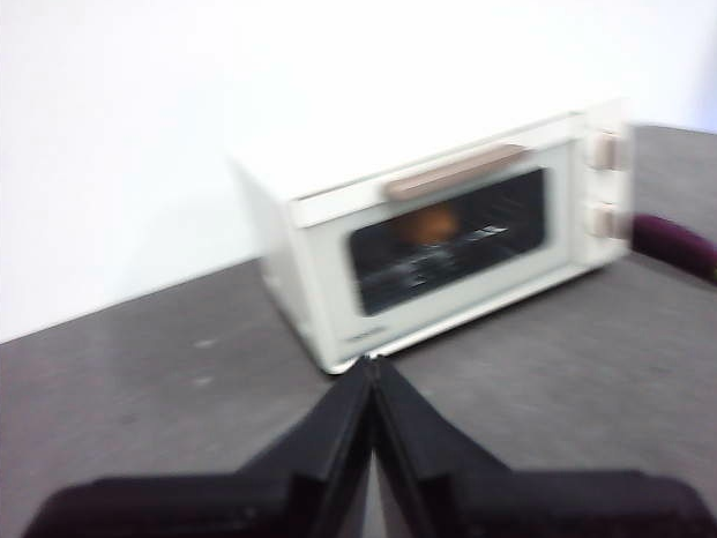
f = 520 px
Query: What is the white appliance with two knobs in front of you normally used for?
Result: Toasting or baking food
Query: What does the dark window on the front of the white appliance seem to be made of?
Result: Glass
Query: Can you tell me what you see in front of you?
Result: A white toaster oven with a brownish handle sits on a dark grey surface against a white background, with something orange inside it, a dark purple object to its right and my black gripper in the foreground.
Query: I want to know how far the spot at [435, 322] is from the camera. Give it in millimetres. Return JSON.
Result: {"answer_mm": 508}
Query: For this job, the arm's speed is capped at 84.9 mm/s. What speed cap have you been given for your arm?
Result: My arm's speed is capped at 84.9 mm/s.
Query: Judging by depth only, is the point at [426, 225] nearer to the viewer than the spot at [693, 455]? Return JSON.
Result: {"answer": false}
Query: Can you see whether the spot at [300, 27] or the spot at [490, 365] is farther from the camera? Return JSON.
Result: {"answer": "spot at [300, 27]"}
